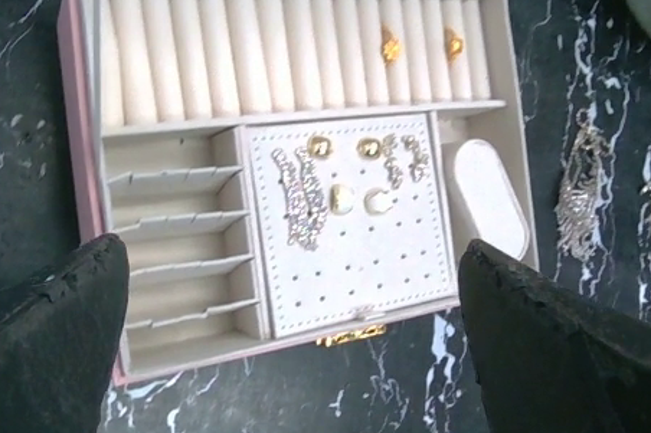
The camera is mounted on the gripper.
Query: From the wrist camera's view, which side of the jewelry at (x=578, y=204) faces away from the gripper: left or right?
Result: right
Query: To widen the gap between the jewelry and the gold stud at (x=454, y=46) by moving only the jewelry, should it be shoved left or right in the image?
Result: right
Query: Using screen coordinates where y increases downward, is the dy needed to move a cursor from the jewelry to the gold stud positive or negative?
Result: negative
